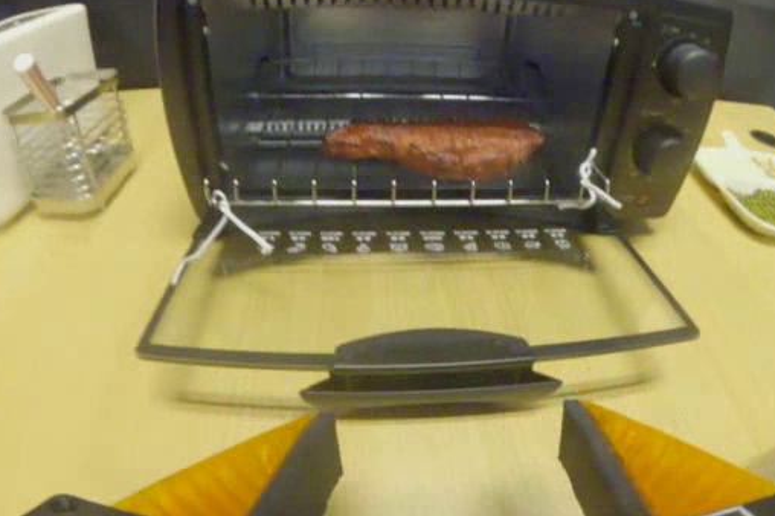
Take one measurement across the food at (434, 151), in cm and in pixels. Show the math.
Real span ≈ 14.0 cm
Endpoints: (324, 151), (534, 151)
Span in the image = 534 - 324 = 210 px
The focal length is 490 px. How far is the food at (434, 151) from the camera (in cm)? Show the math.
Depth = focal length × real span / span in the image = 490 × 14.0 / 210 = 32.7 cm
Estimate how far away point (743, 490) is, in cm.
7.4
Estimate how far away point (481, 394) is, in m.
0.215
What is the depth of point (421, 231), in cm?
35.0
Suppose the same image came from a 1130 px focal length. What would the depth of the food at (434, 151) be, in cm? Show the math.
Depth = focal length × real span / span in the image = 1130 × 14.0 / 210 = 75.3 cm
